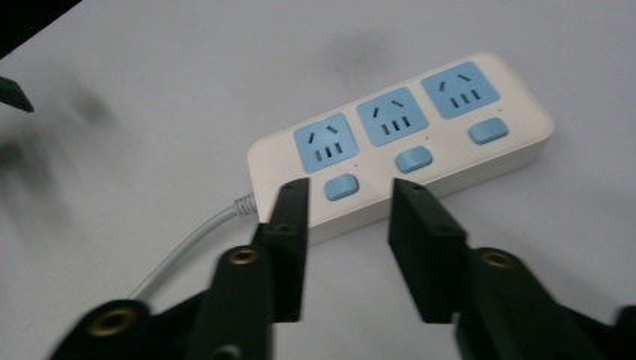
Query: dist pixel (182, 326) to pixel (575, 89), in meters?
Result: 0.25
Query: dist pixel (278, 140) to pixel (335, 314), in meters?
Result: 0.11
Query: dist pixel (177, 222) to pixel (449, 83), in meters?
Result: 0.20
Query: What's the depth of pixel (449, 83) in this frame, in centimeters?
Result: 19
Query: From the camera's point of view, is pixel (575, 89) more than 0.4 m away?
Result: no
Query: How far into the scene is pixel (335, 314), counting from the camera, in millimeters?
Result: 179
